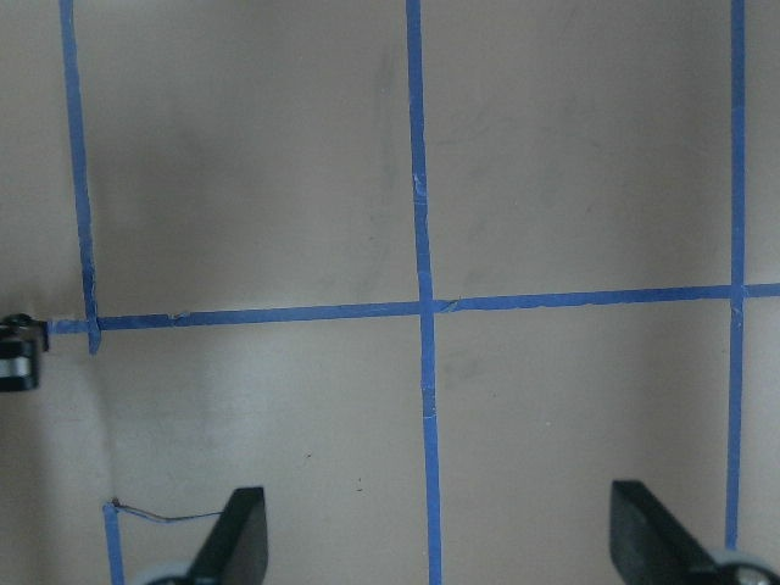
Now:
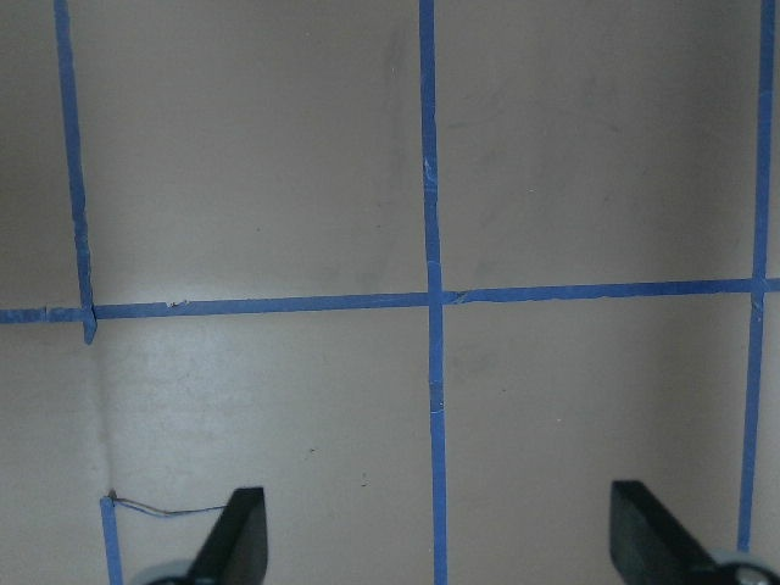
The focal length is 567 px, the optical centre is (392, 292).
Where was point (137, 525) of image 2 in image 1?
[139, 531]
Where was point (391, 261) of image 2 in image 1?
[384, 272]
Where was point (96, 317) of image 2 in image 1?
[101, 328]
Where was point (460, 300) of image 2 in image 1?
[450, 308]
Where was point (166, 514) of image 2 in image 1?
[167, 520]
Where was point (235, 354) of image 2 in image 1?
[234, 362]
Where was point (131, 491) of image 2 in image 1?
[133, 498]
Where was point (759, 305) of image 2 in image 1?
[739, 310]
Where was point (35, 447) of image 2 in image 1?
[41, 456]
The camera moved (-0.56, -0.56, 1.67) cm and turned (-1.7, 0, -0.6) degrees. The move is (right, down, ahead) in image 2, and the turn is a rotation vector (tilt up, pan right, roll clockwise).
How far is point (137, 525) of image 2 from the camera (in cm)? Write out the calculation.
Match in image 1: (139, 531)
Lens distortion: small
With the camera's turn undone = (139, 531) rotated by (1.7, 0, 0.6) degrees = (140, 509)
Parallax in y = 509 - 525 = -16 px
Pixels from centre = 509 - 292 = 217 px
Depth = (focal length * move down - pixels from centre * move ahead) / parallax = (567 * (-0.56) - 217 * 1.67) / (-16) = (-317.52 - 362.39) / (-16) = -679.91 / (-16) = 42.5 cm
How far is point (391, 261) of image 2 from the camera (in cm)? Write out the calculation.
Match in image 1: (384, 272)
Lens distortion: small
With the camera's turn undone = (384, 272) rotated by (1.7, 0, 0.6) degrees = (384, 255)
Parallax in x = 384 - 391 = -7 px, too small to triangulate
Depth by eye: about 40.4 cm
